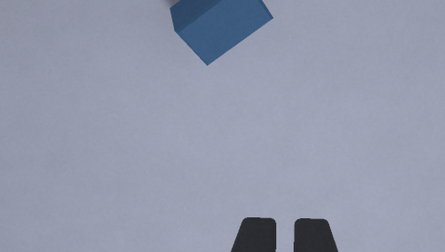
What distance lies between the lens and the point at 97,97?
209 millimetres

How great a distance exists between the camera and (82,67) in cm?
19.8

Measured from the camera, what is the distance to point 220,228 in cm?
29.2

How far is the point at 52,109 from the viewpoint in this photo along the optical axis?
0.685ft

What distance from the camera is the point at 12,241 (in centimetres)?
26.0

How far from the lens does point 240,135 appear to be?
24.1 centimetres

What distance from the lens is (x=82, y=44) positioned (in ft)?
0.63

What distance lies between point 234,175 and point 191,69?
0.08 m

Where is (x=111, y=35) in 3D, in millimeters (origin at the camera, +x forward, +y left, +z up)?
(190, 48, 40)

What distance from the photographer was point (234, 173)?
0.853 feet

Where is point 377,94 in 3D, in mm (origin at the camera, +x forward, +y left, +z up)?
(240, -94, 19)

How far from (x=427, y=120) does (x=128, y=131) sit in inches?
7.56

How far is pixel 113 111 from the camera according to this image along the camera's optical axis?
215 mm

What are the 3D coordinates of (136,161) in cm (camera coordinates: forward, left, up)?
(23.9, 4.7, -2.0)
